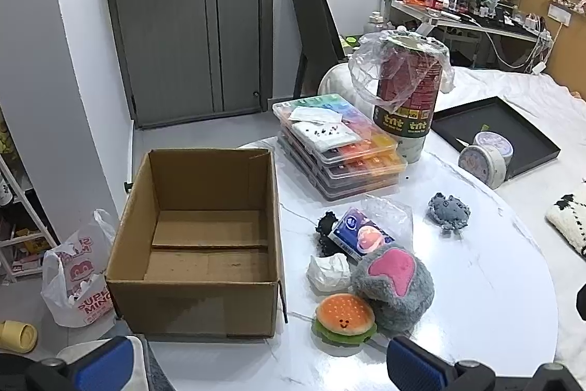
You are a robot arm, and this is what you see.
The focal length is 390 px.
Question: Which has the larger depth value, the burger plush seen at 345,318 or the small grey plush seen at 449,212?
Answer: The small grey plush is the more distant one.

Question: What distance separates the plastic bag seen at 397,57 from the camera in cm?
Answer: It's about 48.1 centimeters away.

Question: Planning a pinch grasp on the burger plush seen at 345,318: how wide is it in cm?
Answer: 6.3 centimeters wide.

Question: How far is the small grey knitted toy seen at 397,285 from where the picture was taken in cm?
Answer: Approximately 35.7 centimeters.

